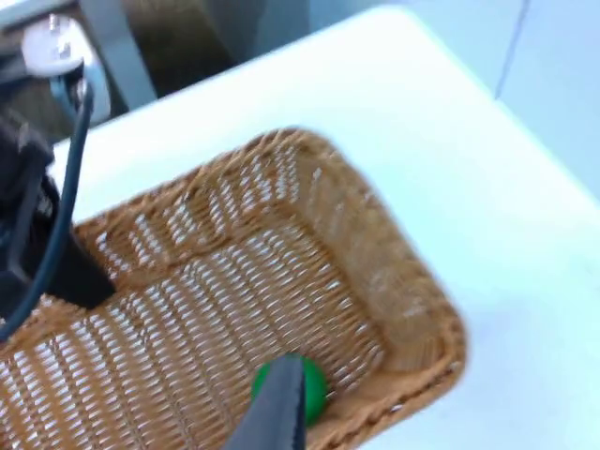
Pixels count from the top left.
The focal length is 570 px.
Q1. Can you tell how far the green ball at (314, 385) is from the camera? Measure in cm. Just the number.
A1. 46.8

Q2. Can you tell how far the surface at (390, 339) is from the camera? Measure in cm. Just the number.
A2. 51.6

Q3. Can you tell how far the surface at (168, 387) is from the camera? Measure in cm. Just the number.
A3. 53.3

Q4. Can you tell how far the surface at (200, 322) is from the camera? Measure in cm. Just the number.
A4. 56.5

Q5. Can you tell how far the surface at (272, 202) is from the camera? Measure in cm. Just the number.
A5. 59.4

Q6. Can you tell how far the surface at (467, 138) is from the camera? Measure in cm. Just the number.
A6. 66.2

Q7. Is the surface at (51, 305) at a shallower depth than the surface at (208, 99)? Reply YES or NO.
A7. YES

